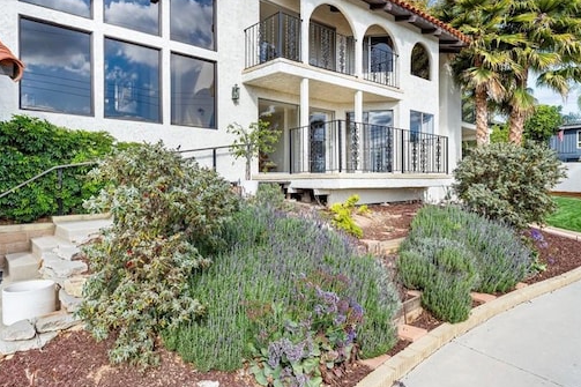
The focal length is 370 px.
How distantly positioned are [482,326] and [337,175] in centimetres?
484

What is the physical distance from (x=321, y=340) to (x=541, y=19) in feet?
49.8

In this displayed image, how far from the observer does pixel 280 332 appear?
3038mm

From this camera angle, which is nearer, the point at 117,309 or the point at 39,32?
the point at 117,309

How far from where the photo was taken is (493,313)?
5049mm

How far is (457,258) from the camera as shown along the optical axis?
200 inches

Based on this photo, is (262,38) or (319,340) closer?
(319,340)

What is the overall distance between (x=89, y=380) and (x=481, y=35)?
1567 cm

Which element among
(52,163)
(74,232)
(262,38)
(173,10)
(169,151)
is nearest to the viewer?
(169,151)

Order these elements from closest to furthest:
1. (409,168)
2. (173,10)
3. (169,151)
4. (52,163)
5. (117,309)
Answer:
(117,309)
(169,151)
(52,163)
(173,10)
(409,168)

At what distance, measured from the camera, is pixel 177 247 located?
321 centimetres

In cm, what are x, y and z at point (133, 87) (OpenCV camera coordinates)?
(-357, -240, 827)

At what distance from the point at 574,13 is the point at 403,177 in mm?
9381

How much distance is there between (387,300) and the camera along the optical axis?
402cm

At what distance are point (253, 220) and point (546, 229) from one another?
903cm

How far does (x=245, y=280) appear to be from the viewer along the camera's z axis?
360 centimetres

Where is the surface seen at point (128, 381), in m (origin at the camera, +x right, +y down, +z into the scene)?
(-1.23, 1.43, 2.75)

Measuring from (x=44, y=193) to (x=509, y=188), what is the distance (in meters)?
8.60

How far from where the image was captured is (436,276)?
485 cm

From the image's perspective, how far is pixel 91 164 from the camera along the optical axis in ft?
21.4

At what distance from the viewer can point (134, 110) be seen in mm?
8273

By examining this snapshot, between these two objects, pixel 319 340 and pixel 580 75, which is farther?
pixel 580 75

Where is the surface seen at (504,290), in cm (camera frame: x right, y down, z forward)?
(320, 146, 570)
